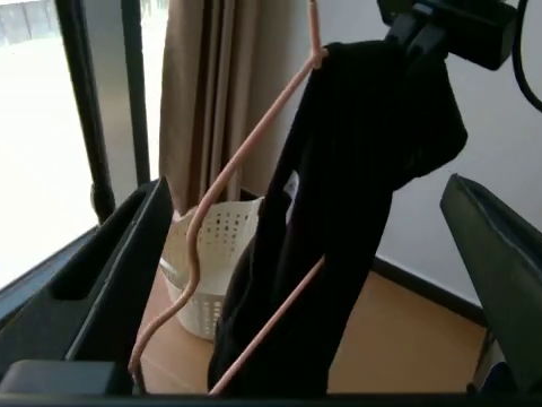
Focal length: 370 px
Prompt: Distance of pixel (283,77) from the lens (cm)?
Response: 136.1cm

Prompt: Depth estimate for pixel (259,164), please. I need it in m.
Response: 1.629m

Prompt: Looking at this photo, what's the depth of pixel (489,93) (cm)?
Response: 106.3cm

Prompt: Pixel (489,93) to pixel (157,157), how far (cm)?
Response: 123.9cm

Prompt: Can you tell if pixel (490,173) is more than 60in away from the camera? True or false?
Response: false

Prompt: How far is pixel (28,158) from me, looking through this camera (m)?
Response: 1.292m

